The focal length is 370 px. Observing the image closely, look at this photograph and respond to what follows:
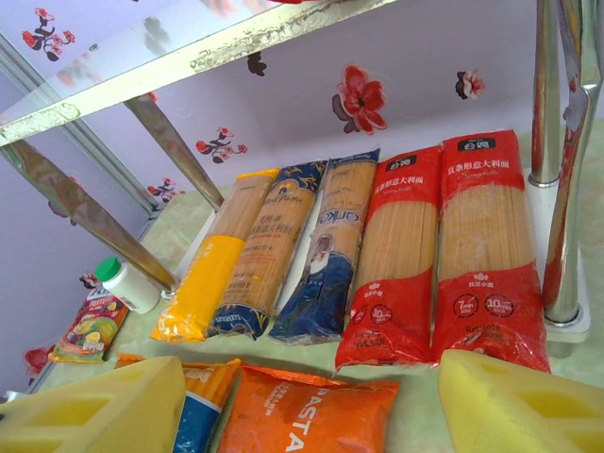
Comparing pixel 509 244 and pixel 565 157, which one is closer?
pixel 565 157

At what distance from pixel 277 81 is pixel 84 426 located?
0.593 meters

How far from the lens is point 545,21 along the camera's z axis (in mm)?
275

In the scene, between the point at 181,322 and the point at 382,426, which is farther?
the point at 181,322

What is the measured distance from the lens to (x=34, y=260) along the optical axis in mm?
714

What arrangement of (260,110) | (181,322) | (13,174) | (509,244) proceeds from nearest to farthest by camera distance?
(509,244) < (181,322) < (260,110) < (13,174)

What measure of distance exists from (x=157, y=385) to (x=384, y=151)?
60.0 cm

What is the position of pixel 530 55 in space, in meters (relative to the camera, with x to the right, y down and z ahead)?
(0.287, -0.218, 0.460)

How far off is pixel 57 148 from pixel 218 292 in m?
0.573

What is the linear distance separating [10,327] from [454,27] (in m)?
0.881

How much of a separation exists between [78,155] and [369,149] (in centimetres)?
63.3

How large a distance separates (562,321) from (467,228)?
0.351 feet

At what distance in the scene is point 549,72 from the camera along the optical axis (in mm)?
300

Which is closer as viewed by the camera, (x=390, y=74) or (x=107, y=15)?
(x=390, y=74)

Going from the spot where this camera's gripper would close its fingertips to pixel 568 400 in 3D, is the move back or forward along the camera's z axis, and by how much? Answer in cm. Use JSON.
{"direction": "back", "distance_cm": 2.4}

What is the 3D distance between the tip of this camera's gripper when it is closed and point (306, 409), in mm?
283

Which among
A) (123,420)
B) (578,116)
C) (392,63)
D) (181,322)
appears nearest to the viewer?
(123,420)

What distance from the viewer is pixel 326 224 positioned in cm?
43.2

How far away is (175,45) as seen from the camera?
0.205 m

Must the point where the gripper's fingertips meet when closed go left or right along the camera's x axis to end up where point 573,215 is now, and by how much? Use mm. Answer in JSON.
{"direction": "right", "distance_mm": 156}

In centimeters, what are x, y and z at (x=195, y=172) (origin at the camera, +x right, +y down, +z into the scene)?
(-16.7, -8.4, 56.3)

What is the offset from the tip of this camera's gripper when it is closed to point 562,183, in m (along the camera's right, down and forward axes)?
(0.146, -0.062, 0.116)

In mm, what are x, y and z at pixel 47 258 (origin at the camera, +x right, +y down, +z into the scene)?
(-519, 63, 735)

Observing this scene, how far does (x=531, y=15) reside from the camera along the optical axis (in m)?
0.430

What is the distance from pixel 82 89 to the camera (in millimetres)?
247

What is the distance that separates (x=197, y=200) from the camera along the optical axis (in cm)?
82.0

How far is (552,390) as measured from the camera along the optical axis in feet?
0.231
